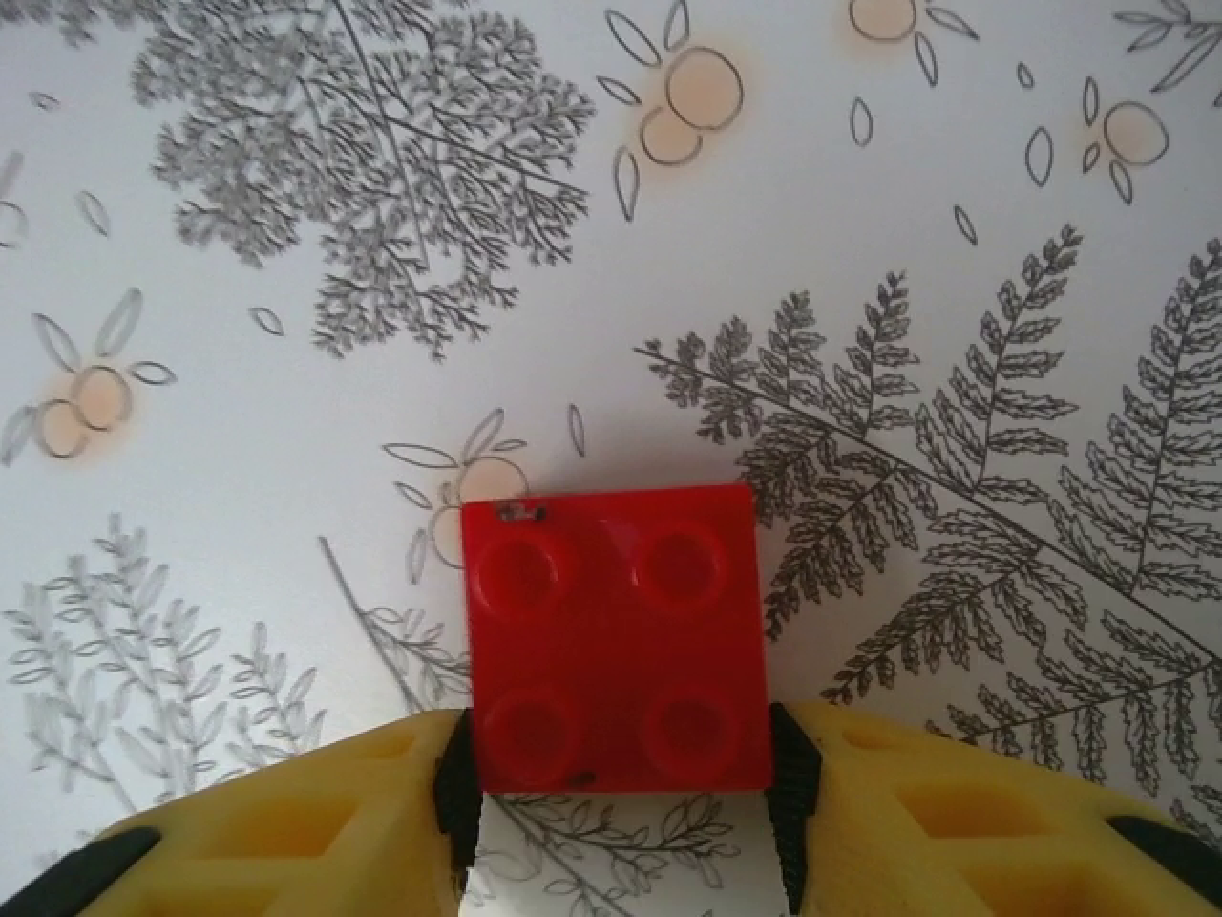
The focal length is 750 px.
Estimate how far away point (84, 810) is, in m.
0.11
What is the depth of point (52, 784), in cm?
10.9
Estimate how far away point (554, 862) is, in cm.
9.8
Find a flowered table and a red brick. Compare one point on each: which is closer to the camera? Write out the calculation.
Flowered table: pixel (230, 478), depth ≈ 10.6 cm
Red brick: pixel (615, 635), depth ≈ 7.8 cm
Compare the depths: 7.8 < 10.6
Closer: red brick
